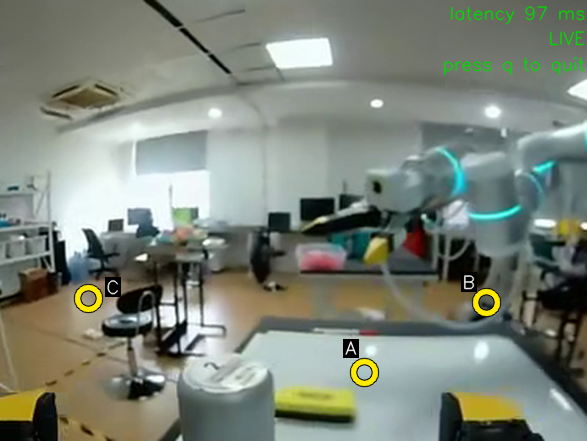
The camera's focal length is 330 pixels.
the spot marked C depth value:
340.7 centimeters.
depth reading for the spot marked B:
206.8 centimeters.
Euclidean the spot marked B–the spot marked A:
203.9 centimeters.
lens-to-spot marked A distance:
52.1 centimeters.
